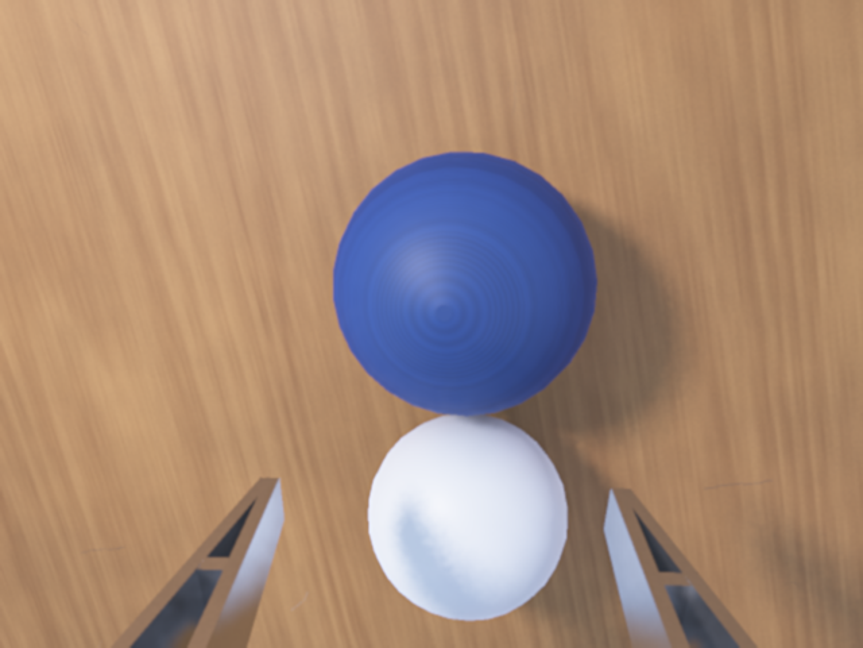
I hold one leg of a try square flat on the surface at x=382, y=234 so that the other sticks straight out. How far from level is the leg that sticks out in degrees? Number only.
52
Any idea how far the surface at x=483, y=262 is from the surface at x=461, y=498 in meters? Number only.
0.063
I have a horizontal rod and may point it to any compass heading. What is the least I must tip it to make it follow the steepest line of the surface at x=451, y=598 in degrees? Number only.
21
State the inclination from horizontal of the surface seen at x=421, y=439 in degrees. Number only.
79
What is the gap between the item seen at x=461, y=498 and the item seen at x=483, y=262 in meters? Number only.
0.006
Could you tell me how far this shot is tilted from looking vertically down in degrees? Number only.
17
